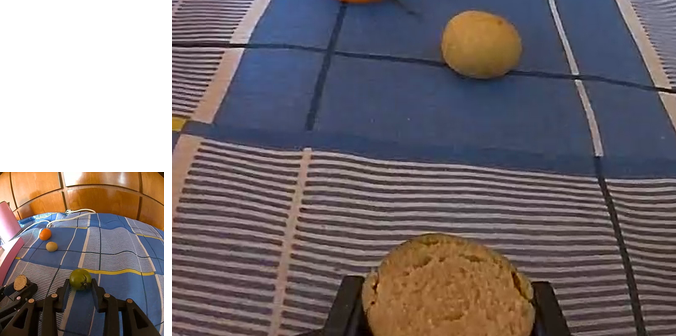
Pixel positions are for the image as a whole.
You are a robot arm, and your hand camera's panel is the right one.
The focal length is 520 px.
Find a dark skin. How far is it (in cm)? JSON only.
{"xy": [445, 319], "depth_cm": 9.8}
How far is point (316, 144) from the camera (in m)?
0.158
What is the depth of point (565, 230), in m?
0.146
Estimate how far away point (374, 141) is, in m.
0.162
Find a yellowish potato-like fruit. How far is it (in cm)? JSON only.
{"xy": [482, 43], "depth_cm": 18.1}
